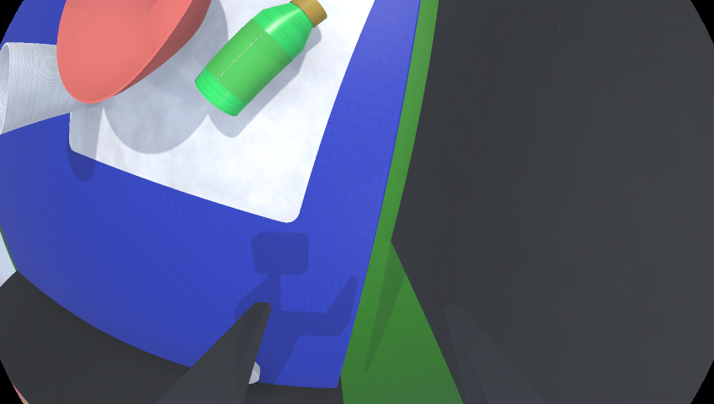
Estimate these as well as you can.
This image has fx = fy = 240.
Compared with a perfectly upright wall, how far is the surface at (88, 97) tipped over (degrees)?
roughly 17°

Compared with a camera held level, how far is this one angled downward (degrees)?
roughly 67°

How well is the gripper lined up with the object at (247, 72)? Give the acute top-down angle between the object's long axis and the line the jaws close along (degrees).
roughly 41°

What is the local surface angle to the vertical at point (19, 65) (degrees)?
roughly 1°

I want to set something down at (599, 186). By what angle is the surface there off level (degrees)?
roughly 90°

